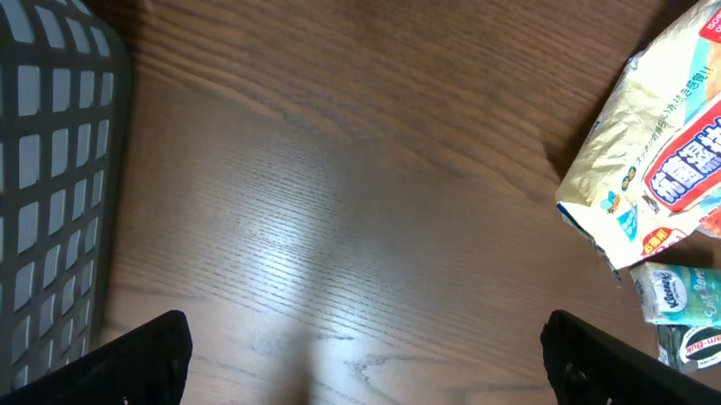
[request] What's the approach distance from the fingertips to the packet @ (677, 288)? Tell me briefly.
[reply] The packet @ (677, 288): 0.18 m.
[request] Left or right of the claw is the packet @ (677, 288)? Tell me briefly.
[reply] Right!
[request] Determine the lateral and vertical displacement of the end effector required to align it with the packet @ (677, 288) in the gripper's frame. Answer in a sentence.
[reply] It's 0.28 m to the right and 0.13 m down in the gripper's frame.
